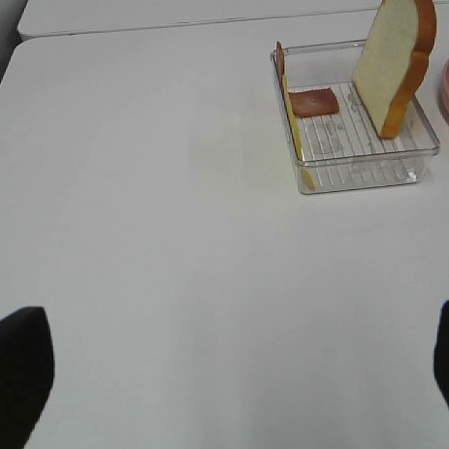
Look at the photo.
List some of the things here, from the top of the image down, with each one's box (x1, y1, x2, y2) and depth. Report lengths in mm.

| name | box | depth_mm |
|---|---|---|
| bread slice | [353, 0, 436, 138] | 480 |
| brown meat slice | [275, 42, 285, 80] | 513 |
| brown meat slice | [289, 88, 339, 117] | 556 |

